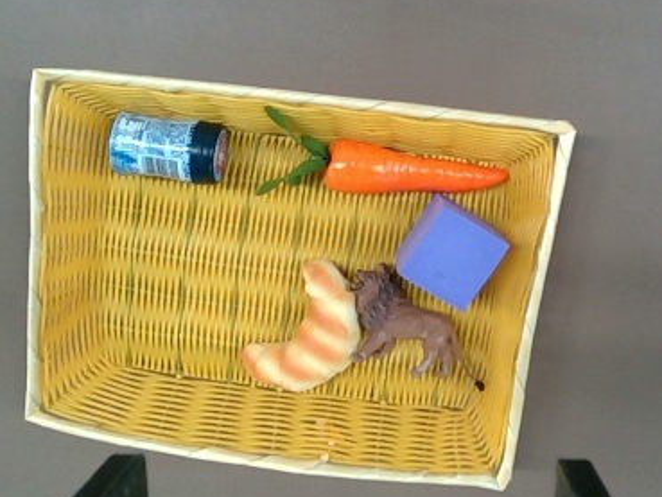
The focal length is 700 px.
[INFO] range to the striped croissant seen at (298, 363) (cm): 56.1
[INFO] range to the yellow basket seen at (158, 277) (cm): 58.1
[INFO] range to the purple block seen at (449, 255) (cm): 51.8
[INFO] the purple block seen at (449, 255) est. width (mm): 70
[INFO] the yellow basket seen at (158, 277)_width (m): 0.382
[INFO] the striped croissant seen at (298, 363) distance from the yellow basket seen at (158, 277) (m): 0.140
